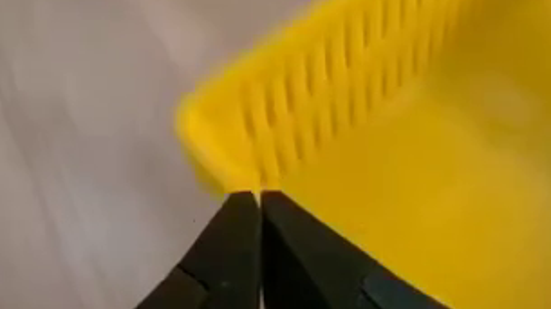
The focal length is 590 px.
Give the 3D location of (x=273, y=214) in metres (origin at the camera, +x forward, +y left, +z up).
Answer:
(0.095, 0.001, -0.009)

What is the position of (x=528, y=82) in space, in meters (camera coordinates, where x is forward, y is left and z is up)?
(0.203, -0.082, 0.024)

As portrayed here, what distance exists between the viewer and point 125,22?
21.5 centimetres

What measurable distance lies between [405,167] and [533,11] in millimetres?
78

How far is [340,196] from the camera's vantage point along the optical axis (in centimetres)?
18.3

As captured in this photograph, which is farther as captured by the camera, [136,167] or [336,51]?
[136,167]

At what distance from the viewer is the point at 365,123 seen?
0.639 ft

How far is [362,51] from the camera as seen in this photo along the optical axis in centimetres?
17.2

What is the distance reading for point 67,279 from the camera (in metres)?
0.171

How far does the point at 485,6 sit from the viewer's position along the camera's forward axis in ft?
0.678

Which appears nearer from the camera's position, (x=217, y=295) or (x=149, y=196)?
(x=217, y=295)

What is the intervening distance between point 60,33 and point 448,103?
0.463ft

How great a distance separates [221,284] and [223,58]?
0.145m

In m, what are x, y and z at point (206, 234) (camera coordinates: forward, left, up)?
(0.086, 0.010, -0.011)

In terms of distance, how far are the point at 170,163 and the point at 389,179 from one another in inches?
2.68

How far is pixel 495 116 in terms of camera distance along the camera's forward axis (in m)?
0.198

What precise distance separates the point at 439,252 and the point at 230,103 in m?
0.076

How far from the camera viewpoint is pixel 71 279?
171 mm

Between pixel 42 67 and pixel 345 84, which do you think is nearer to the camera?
pixel 345 84

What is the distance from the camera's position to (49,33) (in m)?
0.214

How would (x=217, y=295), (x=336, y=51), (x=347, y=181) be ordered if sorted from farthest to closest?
(x=347, y=181), (x=336, y=51), (x=217, y=295)

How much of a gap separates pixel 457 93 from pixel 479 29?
2.7 centimetres

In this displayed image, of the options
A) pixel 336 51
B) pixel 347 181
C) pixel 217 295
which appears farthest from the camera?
pixel 347 181
